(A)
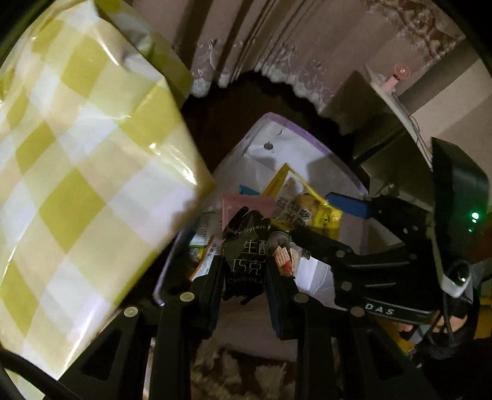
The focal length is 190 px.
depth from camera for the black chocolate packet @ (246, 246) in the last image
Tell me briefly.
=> The depth is 116 mm.
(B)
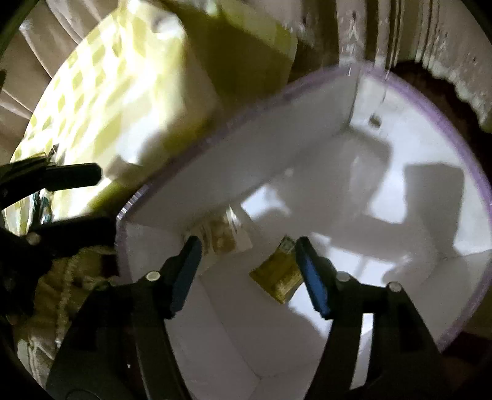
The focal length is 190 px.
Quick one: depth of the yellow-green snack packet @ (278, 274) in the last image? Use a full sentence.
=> The yellow-green snack packet @ (278, 274) in the last image sits about 189 mm away.
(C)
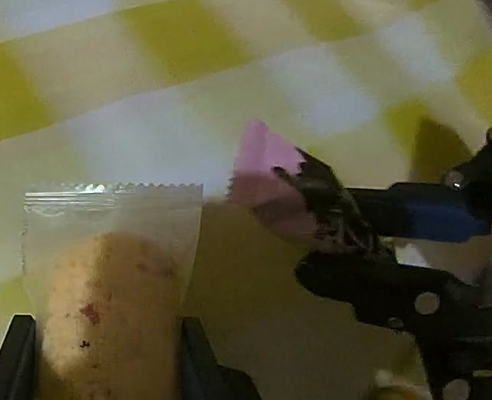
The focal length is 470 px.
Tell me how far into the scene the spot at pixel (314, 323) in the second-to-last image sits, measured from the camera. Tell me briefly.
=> Around 169 mm.
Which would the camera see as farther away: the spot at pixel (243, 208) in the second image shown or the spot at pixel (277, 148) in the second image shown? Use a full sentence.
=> The spot at pixel (243, 208) in the second image shown is farther.
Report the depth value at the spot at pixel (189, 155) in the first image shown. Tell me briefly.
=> Roughly 154 mm from the viewpoint.
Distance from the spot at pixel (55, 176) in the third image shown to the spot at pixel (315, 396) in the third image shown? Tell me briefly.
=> Just about 138 mm.
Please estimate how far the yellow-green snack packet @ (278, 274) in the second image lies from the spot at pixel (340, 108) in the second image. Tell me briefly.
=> Just about 204 mm.
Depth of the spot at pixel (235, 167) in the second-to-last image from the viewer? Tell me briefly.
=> Maybe 197 mm.
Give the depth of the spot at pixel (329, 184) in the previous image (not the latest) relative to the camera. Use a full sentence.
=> The camera is 222 mm from the spot at pixel (329, 184) in the previous image (not the latest).
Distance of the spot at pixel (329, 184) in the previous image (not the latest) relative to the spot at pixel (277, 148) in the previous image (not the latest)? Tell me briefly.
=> The distance is about 81 mm.
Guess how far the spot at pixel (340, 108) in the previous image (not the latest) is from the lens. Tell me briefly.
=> Roughly 191 mm from the viewpoint.
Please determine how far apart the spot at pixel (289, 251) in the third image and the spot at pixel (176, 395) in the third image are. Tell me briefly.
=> Just about 103 mm.
